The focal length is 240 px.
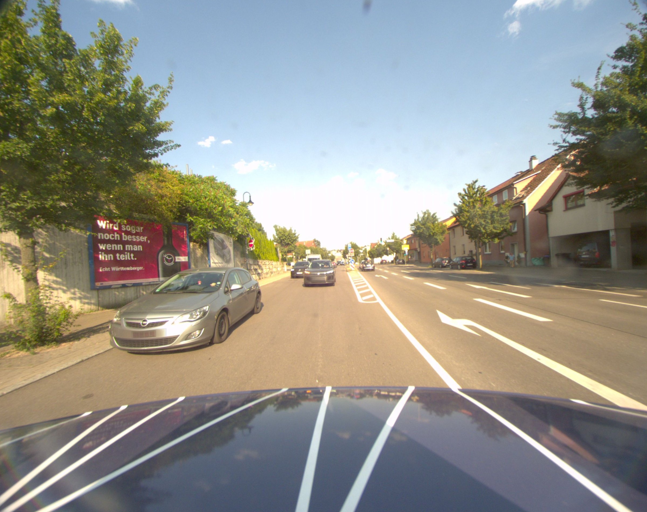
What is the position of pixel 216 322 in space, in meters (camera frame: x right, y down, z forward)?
(-2.01, 1.26, 4.63)

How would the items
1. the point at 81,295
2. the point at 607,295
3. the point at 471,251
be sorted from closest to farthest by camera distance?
1. the point at 81,295
2. the point at 607,295
3. the point at 471,251

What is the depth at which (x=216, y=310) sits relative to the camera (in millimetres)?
4683

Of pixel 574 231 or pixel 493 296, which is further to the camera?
pixel 574 231

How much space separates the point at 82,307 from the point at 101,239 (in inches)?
94.8

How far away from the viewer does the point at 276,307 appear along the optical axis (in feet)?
29.6

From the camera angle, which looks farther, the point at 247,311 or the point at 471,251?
the point at 471,251

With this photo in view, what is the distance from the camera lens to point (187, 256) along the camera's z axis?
11.9 metres

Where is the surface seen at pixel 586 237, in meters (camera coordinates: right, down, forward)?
(20.19, -1.39, 18.34)

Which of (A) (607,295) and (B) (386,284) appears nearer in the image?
(A) (607,295)

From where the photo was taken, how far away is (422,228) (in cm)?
3673

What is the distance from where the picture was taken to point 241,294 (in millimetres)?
5719

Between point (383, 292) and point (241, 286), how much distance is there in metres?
7.80

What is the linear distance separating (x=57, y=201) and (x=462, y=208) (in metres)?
26.4

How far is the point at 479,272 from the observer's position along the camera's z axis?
23515 mm

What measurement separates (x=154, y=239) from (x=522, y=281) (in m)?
20.8

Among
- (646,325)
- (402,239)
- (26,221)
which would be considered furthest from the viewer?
(402,239)

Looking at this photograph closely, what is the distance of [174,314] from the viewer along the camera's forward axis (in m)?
4.25

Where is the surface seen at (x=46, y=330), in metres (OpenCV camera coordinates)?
(-5.26, 1.42, 4.74)

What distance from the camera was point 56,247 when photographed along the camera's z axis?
8.06 meters

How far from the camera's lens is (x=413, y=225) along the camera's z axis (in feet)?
126

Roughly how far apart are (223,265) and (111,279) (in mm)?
6201

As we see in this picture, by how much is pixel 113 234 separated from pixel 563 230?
26.7 m
